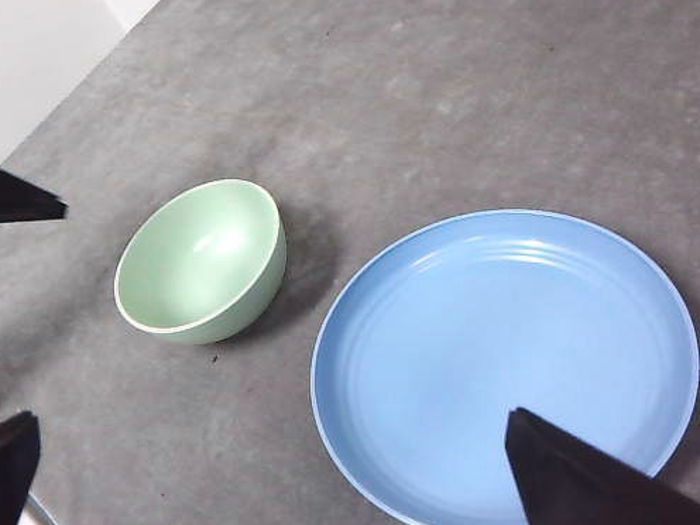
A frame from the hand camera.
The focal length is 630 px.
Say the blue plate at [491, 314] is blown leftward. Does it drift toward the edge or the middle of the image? the middle
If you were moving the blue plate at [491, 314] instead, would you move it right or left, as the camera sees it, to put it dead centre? left
